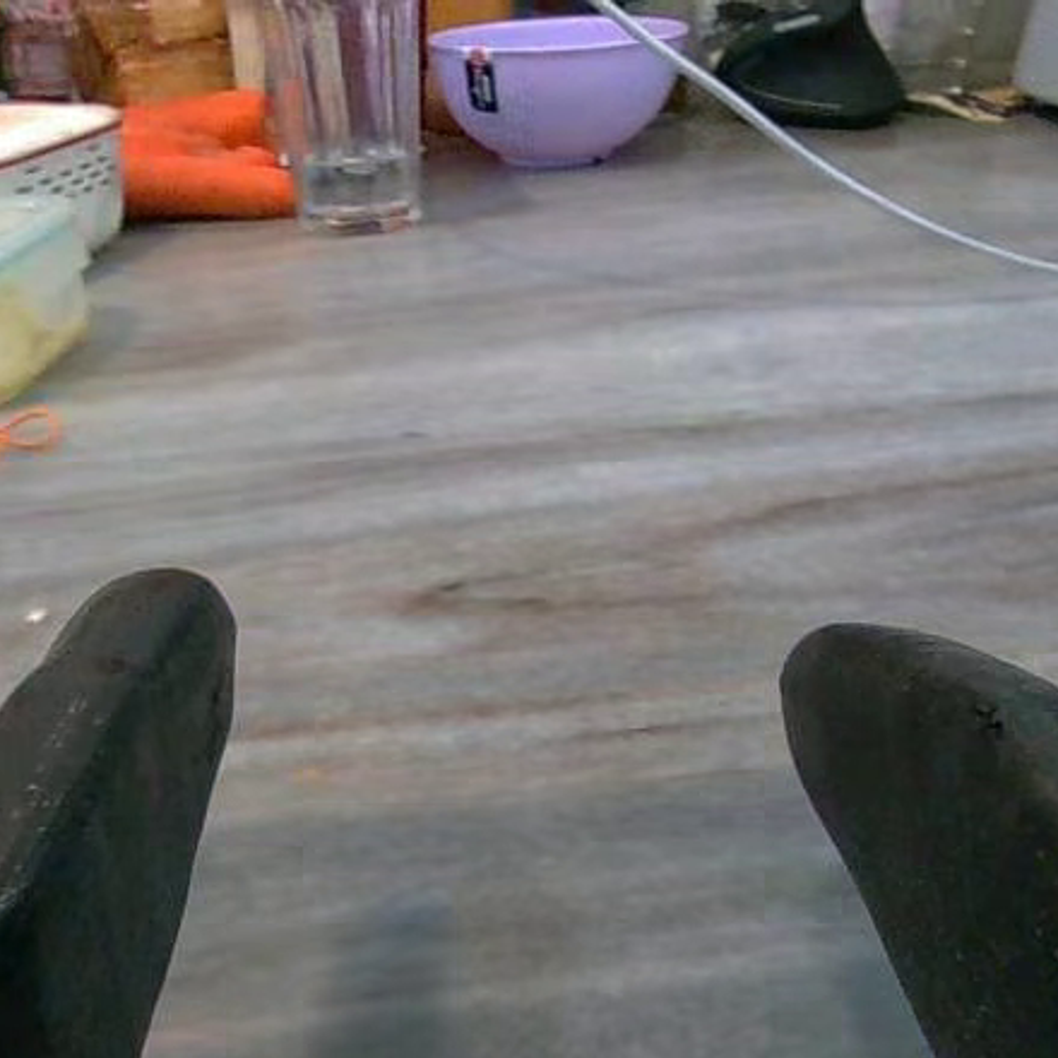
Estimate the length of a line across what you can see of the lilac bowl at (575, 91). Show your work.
Physical size ≈ 11.9 cm
Edges: (446, 98), (672, 86)
Apparent size = √((672 − 446)² + (98 − 86)²) = 226 px
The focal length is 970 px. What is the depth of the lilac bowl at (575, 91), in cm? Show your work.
Depth = focal length × physical size ÷ apparent size = 970 × 11.9 ÷ 226 = 51.1 cm
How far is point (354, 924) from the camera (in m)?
0.139
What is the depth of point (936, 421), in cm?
25.8
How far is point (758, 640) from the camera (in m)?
0.187
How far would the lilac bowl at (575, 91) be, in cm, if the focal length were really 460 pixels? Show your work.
Depth = focal length × physical size ÷ apparent size = 460 × 11.9 ÷ 226 = 24.2 cm
